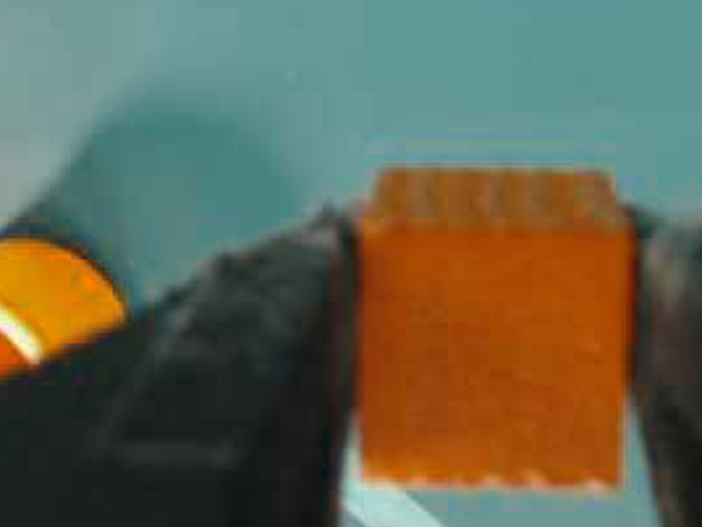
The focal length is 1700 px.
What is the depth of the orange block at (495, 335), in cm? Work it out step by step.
Real size ≈ 2.7 cm
Edges: (495, 169), (495, 488)
Size in the image = 488 − 169 = 319 px
Depth = focal length × real size ÷ size in the image = 1700 × 2.7 ÷ 319 = 14.4 cm
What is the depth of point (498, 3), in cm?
30.4
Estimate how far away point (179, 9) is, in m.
0.314
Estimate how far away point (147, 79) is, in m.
0.318
